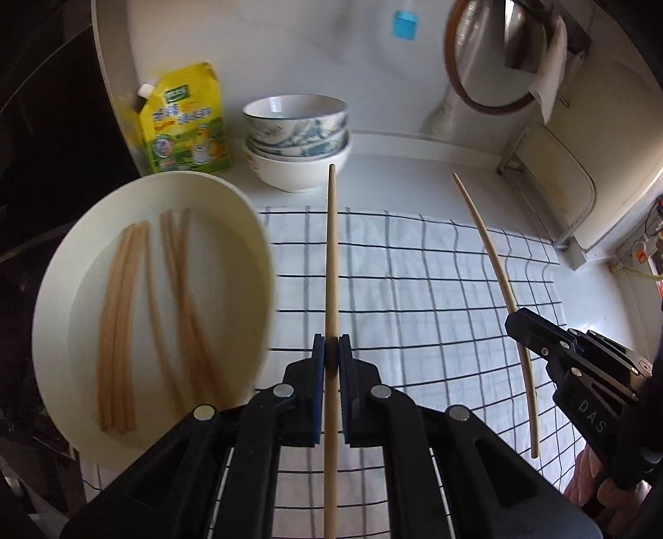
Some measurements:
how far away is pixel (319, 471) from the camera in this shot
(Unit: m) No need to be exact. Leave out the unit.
0.18

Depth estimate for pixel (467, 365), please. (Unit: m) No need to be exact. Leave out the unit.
0.24

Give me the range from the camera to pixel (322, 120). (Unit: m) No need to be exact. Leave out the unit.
0.22

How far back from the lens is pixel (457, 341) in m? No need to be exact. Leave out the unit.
0.25

